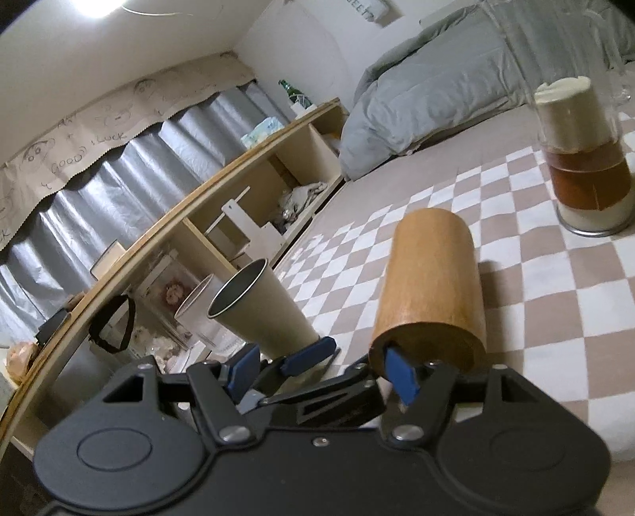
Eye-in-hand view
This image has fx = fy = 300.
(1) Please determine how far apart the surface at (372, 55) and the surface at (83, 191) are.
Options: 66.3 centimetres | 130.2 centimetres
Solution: 130.2 centimetres
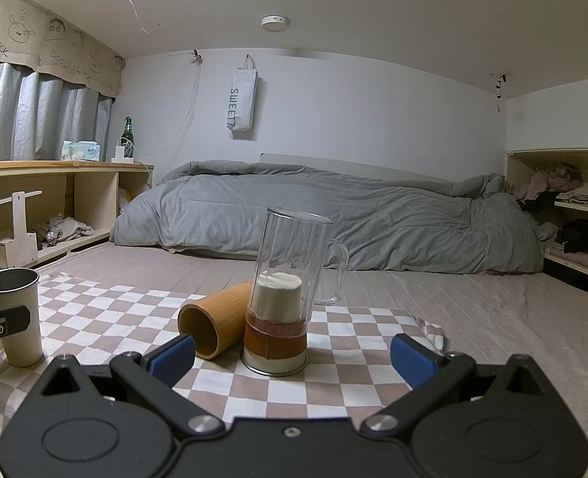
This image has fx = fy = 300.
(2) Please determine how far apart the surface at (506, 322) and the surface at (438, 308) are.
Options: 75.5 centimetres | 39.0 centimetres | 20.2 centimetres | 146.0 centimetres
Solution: 20.2 centimetres
